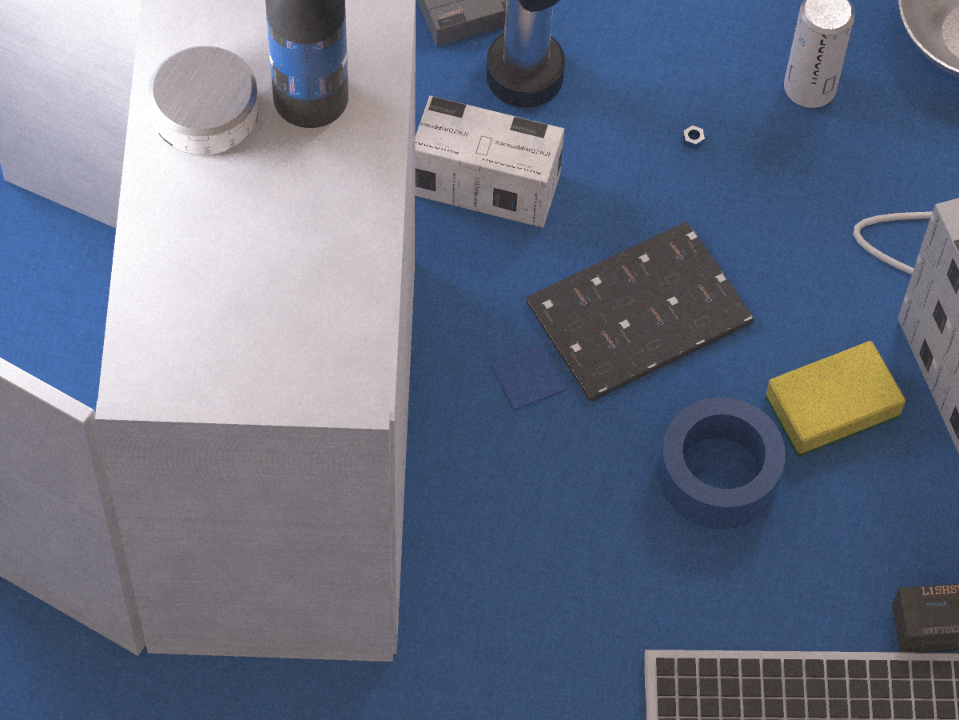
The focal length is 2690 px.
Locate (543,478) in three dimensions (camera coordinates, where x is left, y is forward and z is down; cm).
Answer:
(-5.9, 249.0, 10.9)

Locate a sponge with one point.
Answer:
(834,398)

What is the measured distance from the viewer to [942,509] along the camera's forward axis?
248.5 cm

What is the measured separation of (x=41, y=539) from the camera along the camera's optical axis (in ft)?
7.462

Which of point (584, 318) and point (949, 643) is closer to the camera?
point (949, 643)

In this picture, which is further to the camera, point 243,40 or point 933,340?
point 933,340

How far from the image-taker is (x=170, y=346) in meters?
2.027

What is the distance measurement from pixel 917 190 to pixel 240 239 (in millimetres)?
847

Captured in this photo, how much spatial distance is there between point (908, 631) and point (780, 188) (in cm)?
49.5

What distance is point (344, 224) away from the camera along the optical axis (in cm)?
208.2

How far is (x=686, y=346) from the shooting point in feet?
8.362

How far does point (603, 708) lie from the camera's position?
238.4 centimetres

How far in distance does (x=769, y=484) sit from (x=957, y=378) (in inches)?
7.85

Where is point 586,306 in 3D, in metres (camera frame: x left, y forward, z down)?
(-0.103, 2.567, -0.052)

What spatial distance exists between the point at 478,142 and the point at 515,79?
0.122 metres

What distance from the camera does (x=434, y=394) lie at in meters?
2.530

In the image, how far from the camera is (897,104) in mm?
2697
